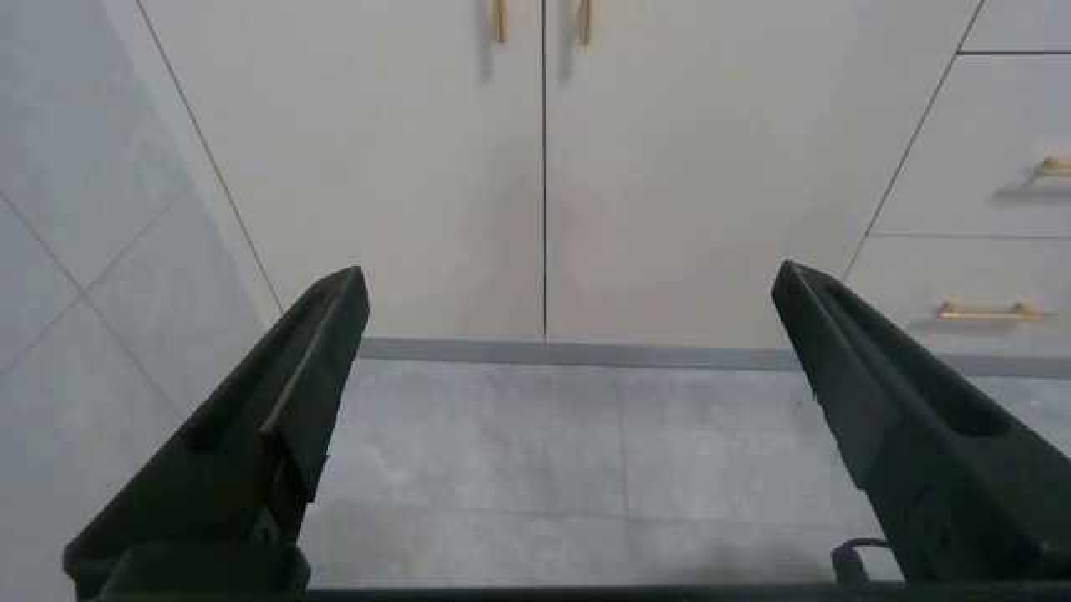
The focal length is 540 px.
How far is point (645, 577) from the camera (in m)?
0.707
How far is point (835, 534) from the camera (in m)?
0.741
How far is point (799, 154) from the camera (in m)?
0.612
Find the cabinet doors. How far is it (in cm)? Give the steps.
Pixel: (703, 168)
Edges: (548, 173), (892, 173)
Span in the image = 892 − 548 = 344 px
Physical span ≈ 40.3 cm
Distance = focal length × physical span ÷ span in the image = 540 × 40.3 ÷ 344 = 63.3 cm
